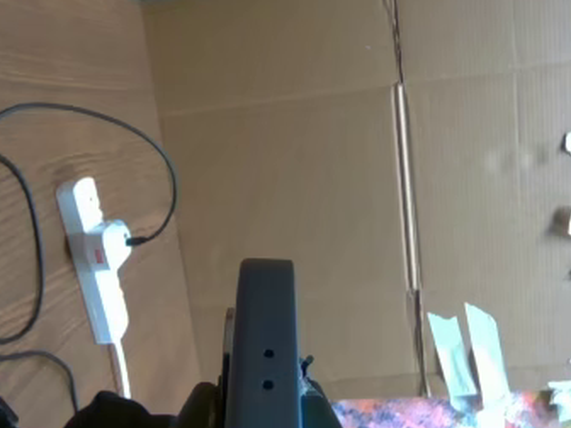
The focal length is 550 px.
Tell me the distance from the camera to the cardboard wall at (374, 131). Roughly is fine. It's about 99 centimeters away.
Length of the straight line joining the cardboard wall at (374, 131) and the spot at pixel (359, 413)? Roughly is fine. I'd say 56 centimeters.
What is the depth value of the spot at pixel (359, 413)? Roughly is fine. 111 centimeters from the camera.
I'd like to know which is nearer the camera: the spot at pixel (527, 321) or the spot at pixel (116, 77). Should be the spot at pixel (116, 77).
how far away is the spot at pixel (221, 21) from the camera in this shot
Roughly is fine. It's about 96 centimeters away.
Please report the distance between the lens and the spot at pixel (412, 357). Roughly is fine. I'd estimate 108 centimeters.
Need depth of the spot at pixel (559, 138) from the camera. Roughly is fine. Its depth is about 98 centimeters.
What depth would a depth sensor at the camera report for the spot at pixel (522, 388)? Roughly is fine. Depth: 109 centimeters.
